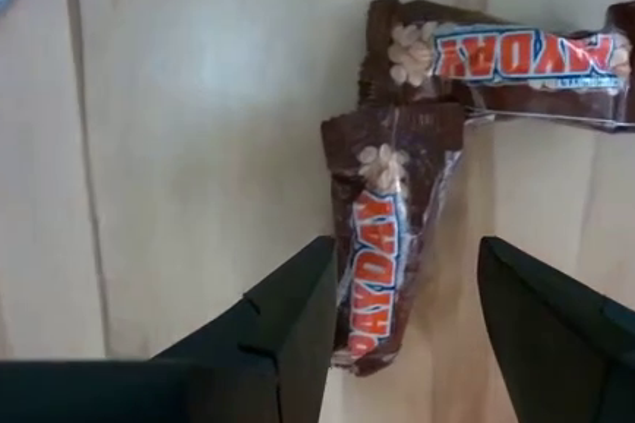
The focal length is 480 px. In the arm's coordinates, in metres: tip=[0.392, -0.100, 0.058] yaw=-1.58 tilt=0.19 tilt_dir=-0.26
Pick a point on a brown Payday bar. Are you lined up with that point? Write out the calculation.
Brown Payday bar: pixel (392, 147)
Spot straight below the gripper: (407, 230)
Error right in the image ≈ -0.004 m
Error up in the image ≈ 0.024 m
Image right, in the arm's axes = (cos(yaw), sin(yaw)) = (cos(-1.58), sin(-1.58)) = (-0.009, -1.000)
Image up, in the arm's axes = (-sin(yaw), cos(yaw)) = (1.000, -0.009)
Move = error right × image right + error up × image up = -0.004 × (-0.009, -1.000) + 0.024 × (1.000, -0.009) = (0.024, 0.004) m
Goal = tip + move = (0.392, -0.100) + (0.024, 0.004) = (0.416, -0.096) m
Length of the move = √(0.024² + 0.004²) = 0.024 m
Lined up (within 0.02 m)? 0.024 ≥ 0.02, so no
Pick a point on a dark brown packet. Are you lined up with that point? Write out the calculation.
Dark brown packet: pixel (626, 110)
Spot straight below the gripper: (407, 230)
Error right in the image ≈ 0.070 m
Error up in the image ≈ 0.035 m
Image right, in the arm's axes = (cos(yaw), sin(yaw)) = (cos(-1.58), sin(-1.58)) = (-0.009, -1.000)
Image up, in the arm's axes = (-sin(yaw), cos(yaw)) = (1.000, -0.009)
Move = error right × image right + error up × image up = 0.070 × (-0.009, -1.000) + 0.035 × (1.000, -0.009) = (0.034, -0.070) m
Goal = tip + move = (0.392, -0.100) + (0.034, -0.070) = (0.426, -0.170) m
Length of the move = √(0.034² + (-0.070)²) = 0.078 m
Lined up (within 0.02 m)? 0.078 ≥ 0.02, so no
